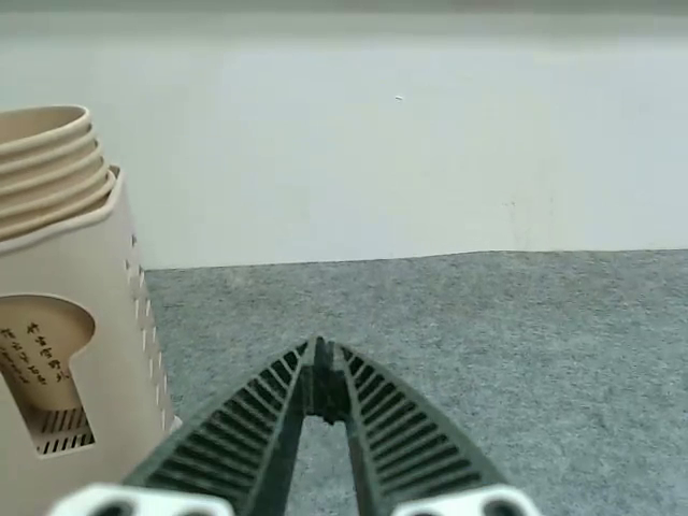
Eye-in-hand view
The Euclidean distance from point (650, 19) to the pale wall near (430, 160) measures 22 centimeters.
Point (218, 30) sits 39 centimeters from the camera.
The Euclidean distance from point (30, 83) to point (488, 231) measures 43 centimeters.
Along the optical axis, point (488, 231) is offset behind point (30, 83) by 10 centimeters.
